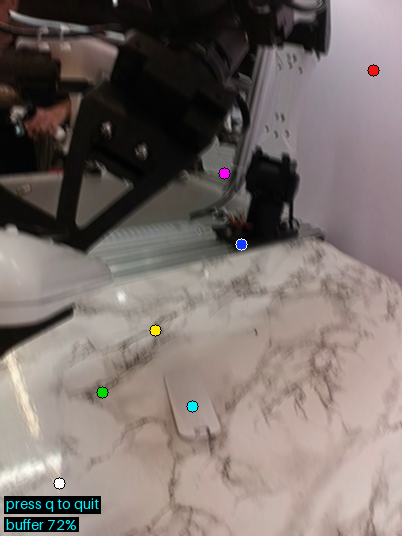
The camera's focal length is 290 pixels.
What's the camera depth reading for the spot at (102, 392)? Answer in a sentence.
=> The spot at (102, 392) lies at roughly 17.4 cm from the camera.
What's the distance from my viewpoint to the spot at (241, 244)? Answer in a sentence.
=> The camera sees the spot at (241, 244) at a depth of 45.0 cm.
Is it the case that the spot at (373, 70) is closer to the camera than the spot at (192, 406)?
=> No.
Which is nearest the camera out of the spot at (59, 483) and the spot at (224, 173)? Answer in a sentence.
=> Out of the spot at (59, 483) and the spot at (224, 173), closest to the camera is the spot at (59, 483).
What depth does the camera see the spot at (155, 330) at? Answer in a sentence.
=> The camera is separated from the spot at (155, 330) by 24.5 cm.
